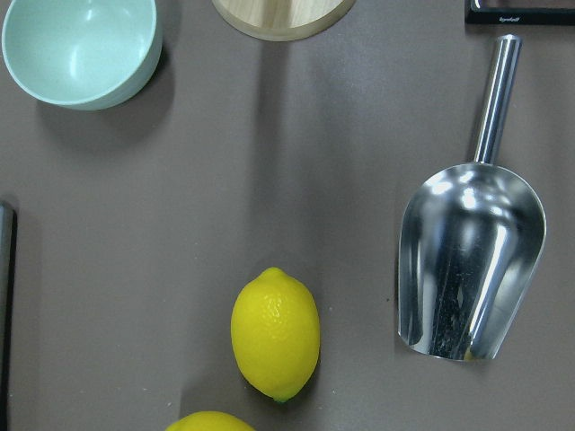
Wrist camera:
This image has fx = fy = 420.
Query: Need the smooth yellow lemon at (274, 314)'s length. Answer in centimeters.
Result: 9.1
